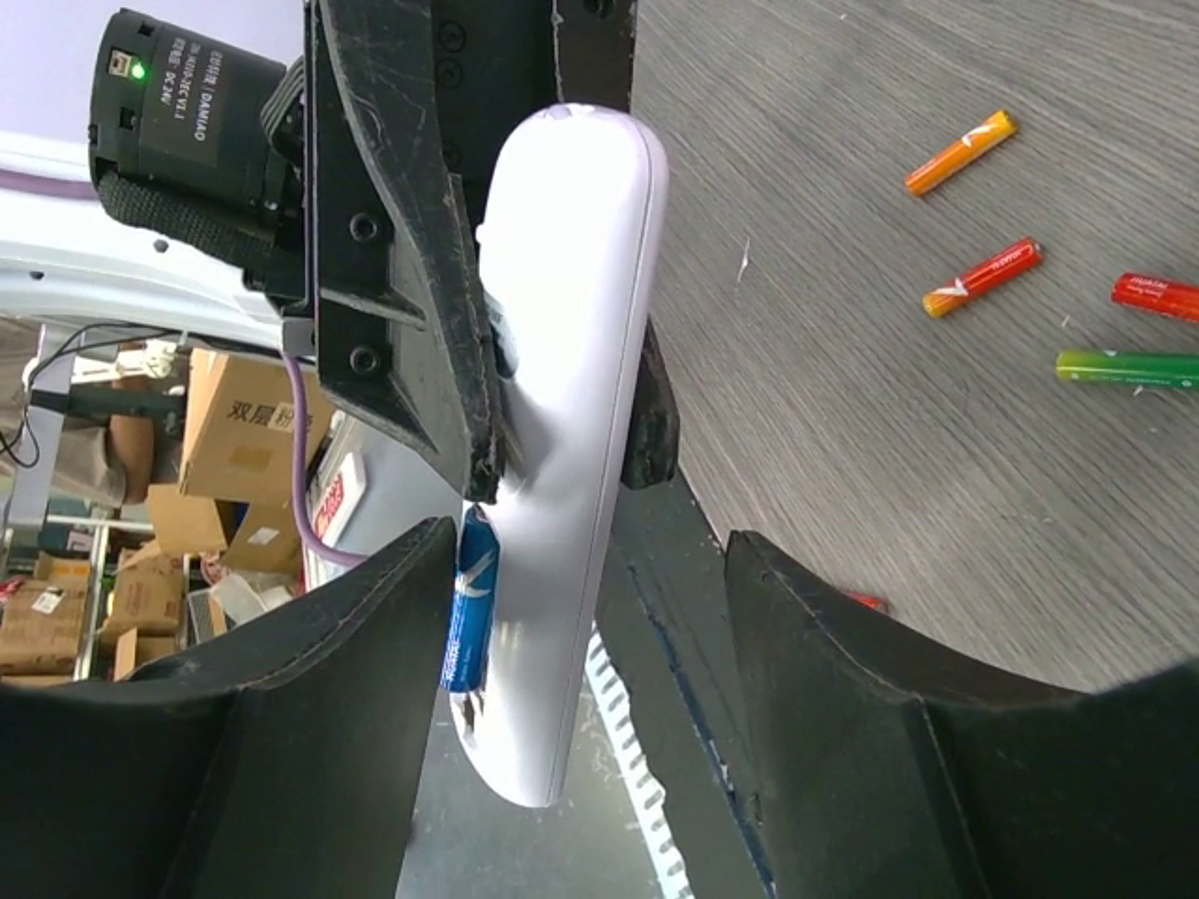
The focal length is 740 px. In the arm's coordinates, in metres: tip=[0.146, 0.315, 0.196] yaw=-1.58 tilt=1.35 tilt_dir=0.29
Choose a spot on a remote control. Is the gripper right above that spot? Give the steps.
Remote control: pixel (562, 467)
Where the gripper would land: (588, 537)
Error right in the picture ≈ 0.023 m (measured parallel to the ground, though from here the point appears left of the landing spot)
Error up in the picture ≈ 0.005 m
Picture right, in the arm's axes = (cos(yaw), sin(yaw)) = (cos(-1.58), sin(-1.58)) = (-0.009, -1.000)
Picture up, in the arm's axes = (-sin(yaw), cos(yaw)) = (1.000, -0.009)
Move = error right × picture right + error up × picture up = 0.023 × (-0.009, -1.000) + 0.005 × (1.000, -0.009) = (0.005, -0.023) m
Target = tip + move = (0.146, 0.315) + (0.005, -0.023) = (0.151, 0.292) m
Length of the move = √(0.005² + (-0.023)²) = 0.024 m
Lined up (within 0.02 m)? 0.024 ≥ 0.02, so no
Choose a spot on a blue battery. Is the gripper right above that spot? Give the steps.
Blue battery: pixel (476, 604)
Where the gripper would land: (588, 537)
Error right in the picture ≈ -0.011 m
Error up in the picture ≈ -0.014 m
Picture right, in the arm's axes = (cos(yaw), sin(yaw)) = (cos(-1.58), sin(-1.58)) = (-0.009, -1.000)
Picture up, in the arm's axes = (-sin(yaw), cos(yaw)) = (1.000, -0.009)
Move = error right × picture right + error up × picture up = -0.011 × (-0.009, -1.000) + (-0.014) × (1.000, -0.009) = (-0.014, 0.011) m
Target = tip + move = (0.146, 0.315) + (-0.014, 0.011) = (0.132, 0.326) m
Length of the move = √((-0.014)² + 0.011²) = 0.018 m
Lined up (within 0.02 m)? 0.018 < 0.02, so yes
